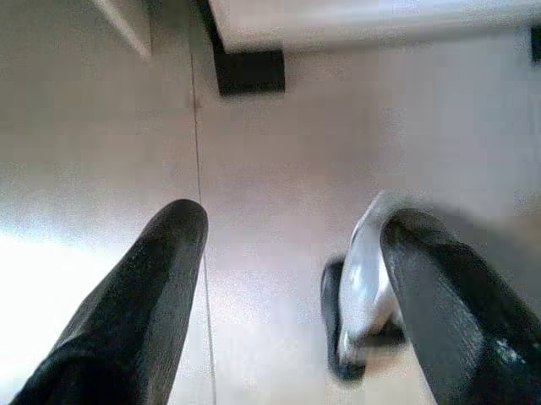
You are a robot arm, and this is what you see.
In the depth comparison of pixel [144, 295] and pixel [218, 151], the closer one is pixel [144, 295].
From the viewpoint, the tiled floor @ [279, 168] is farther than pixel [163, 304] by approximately 53.3cm.
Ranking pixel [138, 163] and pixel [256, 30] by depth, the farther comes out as pixel [138, 163].
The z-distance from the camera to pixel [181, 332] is 7.9cm.
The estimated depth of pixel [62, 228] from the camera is 61.9cm.
